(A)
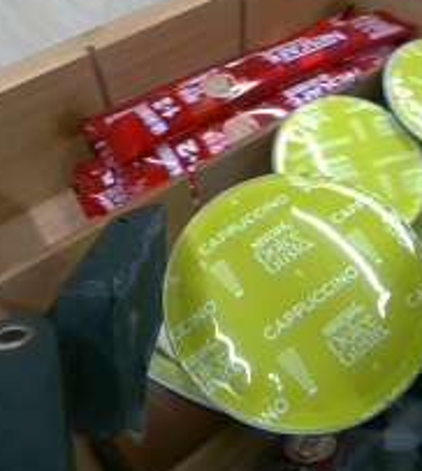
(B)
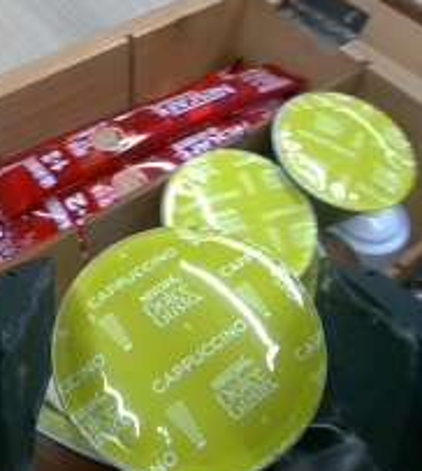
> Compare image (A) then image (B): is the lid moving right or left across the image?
Left
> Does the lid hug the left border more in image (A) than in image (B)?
No
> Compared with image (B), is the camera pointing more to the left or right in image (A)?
Left
